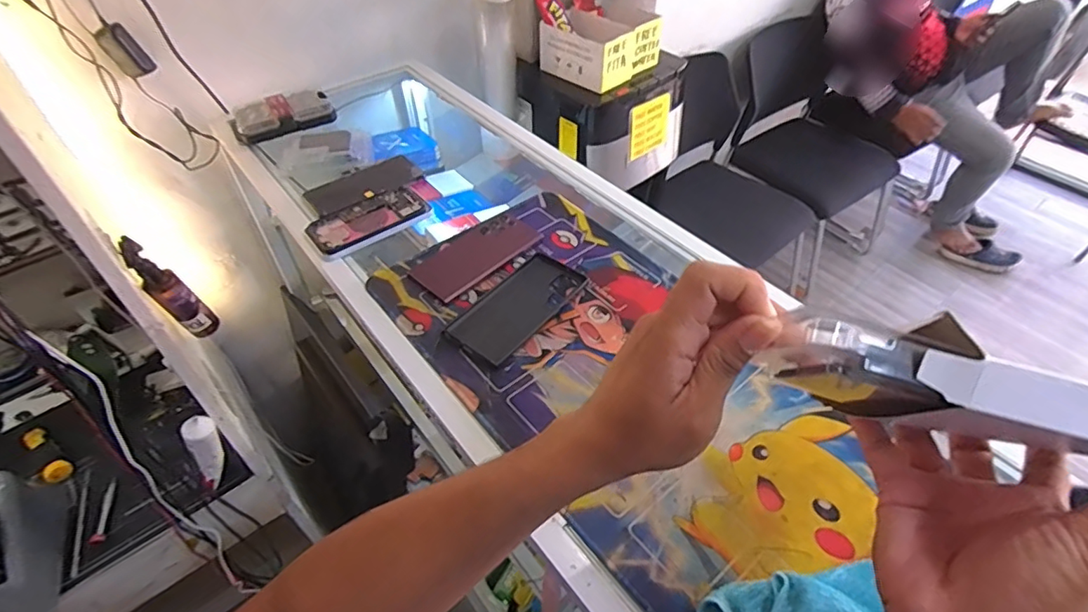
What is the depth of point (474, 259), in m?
0.680
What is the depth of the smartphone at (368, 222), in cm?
73.8
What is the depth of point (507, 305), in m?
0.626
